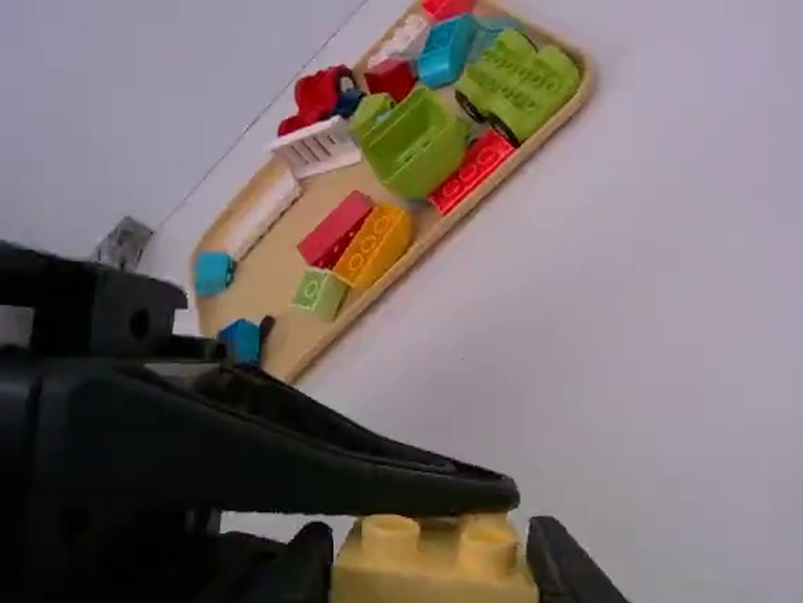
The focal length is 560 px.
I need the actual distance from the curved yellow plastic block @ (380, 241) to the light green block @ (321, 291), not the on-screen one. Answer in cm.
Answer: 5.6
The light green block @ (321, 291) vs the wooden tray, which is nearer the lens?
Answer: light green block
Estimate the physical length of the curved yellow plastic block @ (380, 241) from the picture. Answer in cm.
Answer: 6.4
